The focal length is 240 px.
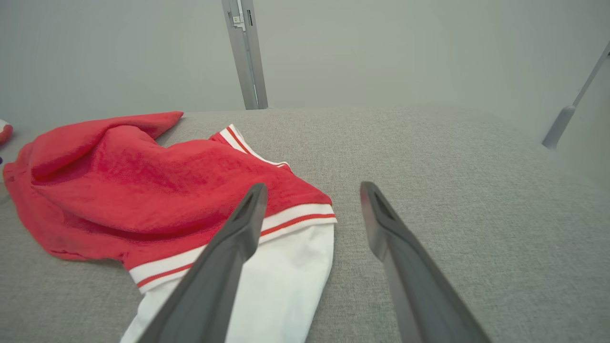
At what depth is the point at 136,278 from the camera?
0.15m

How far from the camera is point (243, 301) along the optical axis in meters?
0.15

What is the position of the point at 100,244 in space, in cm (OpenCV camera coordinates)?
(-15.1, 5.5, 17.0)

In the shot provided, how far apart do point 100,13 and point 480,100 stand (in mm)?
1097

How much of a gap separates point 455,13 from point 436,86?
0.607 feet

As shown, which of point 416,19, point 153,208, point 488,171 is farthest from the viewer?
point 416,19

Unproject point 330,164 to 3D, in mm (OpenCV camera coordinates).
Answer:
(31, -6, 268)

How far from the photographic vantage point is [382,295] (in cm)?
15.8

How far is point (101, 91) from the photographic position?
714 mm

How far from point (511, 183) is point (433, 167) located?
0.08 m

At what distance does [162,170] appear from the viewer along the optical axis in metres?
0.20

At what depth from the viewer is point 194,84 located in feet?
2.28

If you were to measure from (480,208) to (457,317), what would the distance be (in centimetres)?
20.1

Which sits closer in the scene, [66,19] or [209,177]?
[209,177]

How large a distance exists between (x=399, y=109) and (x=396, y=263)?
38.6cm

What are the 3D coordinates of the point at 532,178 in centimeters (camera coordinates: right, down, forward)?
(24.8, 0.9, 24.6)

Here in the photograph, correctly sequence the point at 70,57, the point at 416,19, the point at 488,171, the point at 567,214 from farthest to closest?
the point at 70,57 → the point at 416,19 → the point at 488,171 → the point at 567,214

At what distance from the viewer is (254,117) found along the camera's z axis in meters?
0.39

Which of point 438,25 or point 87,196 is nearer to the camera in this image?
point 87,196

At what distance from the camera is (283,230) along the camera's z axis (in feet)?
0.57

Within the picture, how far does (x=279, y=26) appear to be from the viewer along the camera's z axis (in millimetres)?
613

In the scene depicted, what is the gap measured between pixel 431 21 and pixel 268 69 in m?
0.45

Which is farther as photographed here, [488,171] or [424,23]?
[424,23]
